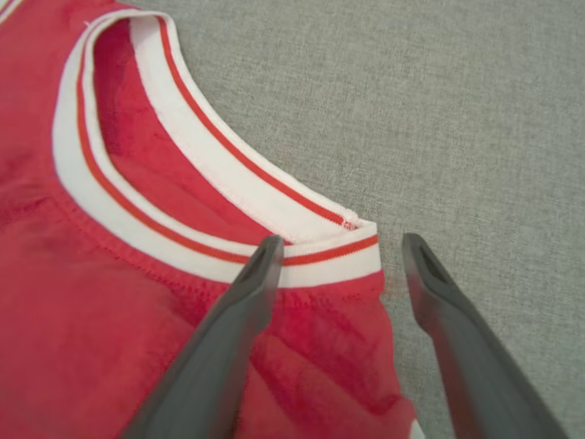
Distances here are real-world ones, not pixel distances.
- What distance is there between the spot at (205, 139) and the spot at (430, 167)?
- 10.1 centimetres
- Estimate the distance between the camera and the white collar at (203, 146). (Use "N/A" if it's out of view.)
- 13.6 centimetres
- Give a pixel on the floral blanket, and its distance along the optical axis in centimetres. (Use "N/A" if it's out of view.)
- N/A
